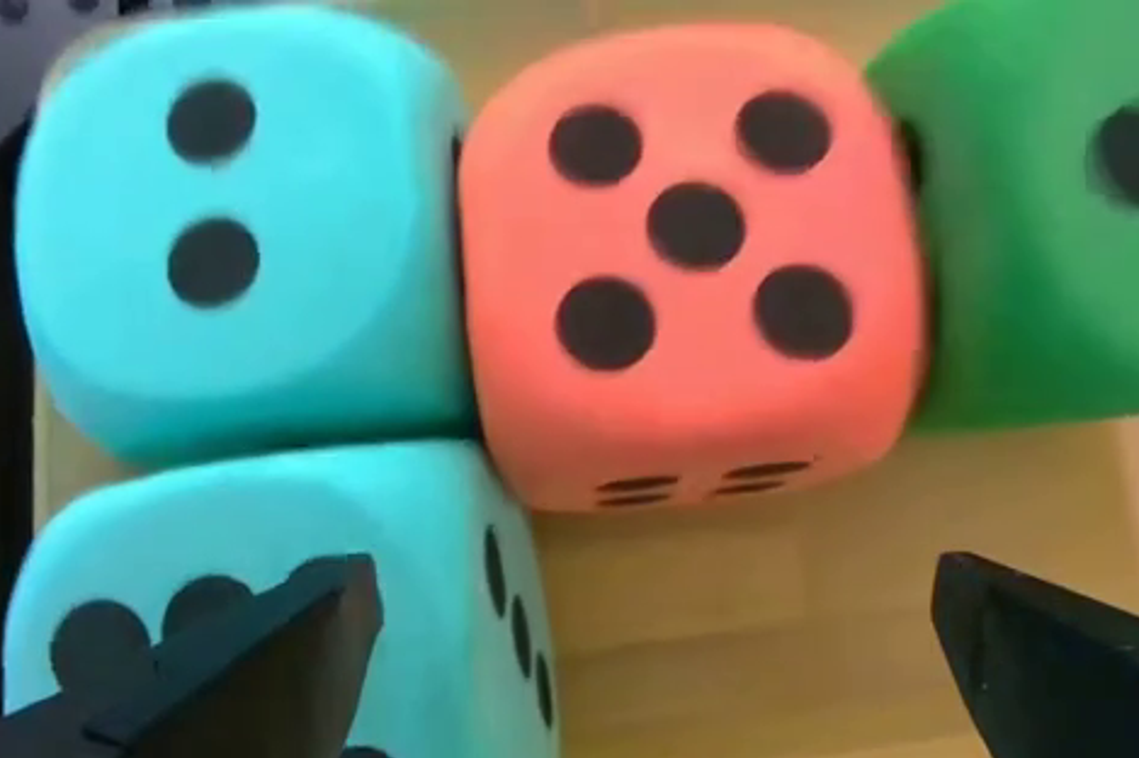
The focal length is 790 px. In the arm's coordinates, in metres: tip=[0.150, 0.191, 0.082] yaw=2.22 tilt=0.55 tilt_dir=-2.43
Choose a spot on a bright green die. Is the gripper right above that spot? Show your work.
Bright green die: at (1128, 129)
Spot straight below the gripper: (645, 590)
Offset right in the image: about 0.075 m
Offset up in the image: about 0.069 m
Image right, in the arm's axes = (cos(yaw), sin(yaw)) = (cos(2.22), sin(2.22)) = (-0.605, 0.797)
Image up, in the arm's axes = (-sin(yaw), cos(yaw)) = (-0.797, -0.605)
Move = offset right * image right + offset up * image up = 0.075 * (-0.605, 0.797) + 0.069 * (-0.797, -0.605) = (-0.100, 0.018) m
Goal = tip + move = (0.150, 0.191) + (-0.100, 0.018) = (0.050, 0.209) m
Length of the move = sqrt((-0.100)^2 + 0.018^2) = 0.102 m
Lined up (within 0.02 m)? 0.102 >= 0.02, so no
